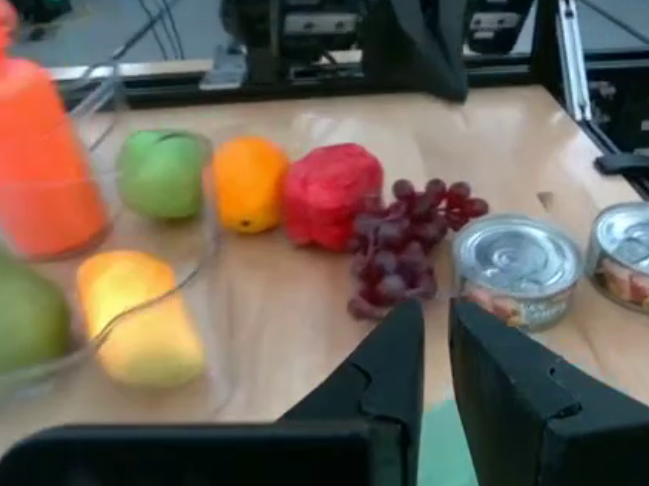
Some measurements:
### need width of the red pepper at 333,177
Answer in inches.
Approximately 2.4 in

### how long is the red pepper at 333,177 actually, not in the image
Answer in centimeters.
Approximately 9.1 cm

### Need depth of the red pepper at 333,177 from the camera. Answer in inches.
Approximately 14.5 in

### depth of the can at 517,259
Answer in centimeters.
Approximately 33.4 cm

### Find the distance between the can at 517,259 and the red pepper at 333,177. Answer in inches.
Approximately 5.7 in

